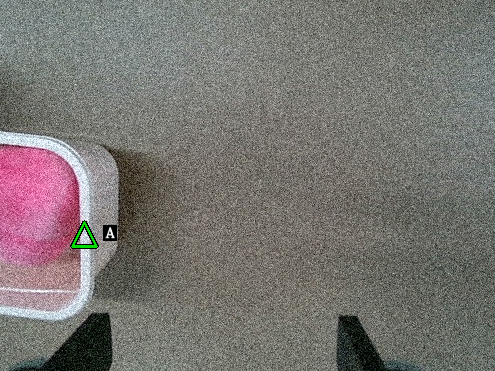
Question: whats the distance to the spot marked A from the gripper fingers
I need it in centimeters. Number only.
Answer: 34.6

